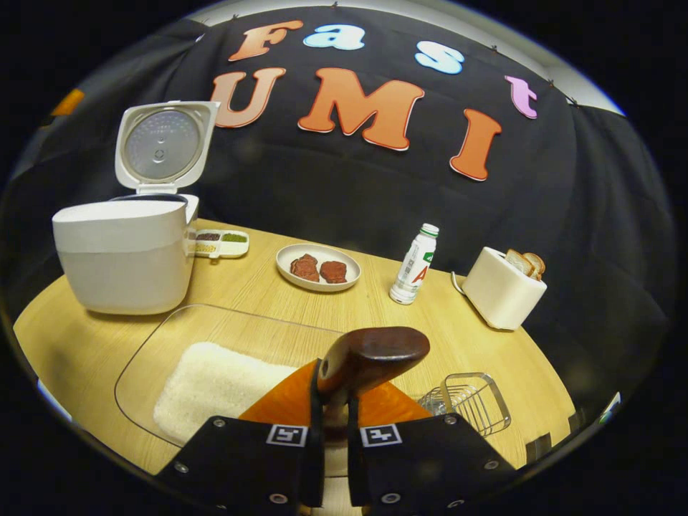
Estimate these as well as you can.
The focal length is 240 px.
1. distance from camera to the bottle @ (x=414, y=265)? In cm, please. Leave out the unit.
46.9
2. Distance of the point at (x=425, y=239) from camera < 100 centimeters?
Yes.
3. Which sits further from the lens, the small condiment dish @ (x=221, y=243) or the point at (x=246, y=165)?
point at (x=246, y=165)
